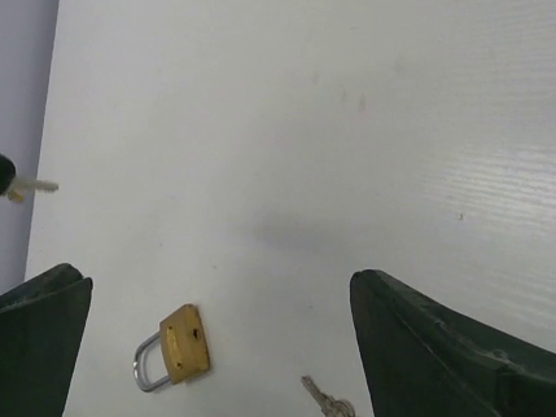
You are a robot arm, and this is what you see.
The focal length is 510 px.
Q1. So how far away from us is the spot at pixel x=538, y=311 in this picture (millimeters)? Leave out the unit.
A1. 239

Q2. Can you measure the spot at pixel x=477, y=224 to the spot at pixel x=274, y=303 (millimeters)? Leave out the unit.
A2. 155

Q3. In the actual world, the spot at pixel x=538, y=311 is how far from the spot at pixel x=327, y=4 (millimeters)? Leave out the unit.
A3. 229

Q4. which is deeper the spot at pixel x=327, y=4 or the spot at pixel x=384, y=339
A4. spot at pixel x=327, y=4

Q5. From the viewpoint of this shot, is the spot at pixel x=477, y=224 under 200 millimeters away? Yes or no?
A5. no

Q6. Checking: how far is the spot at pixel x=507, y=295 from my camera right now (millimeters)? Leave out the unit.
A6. 249

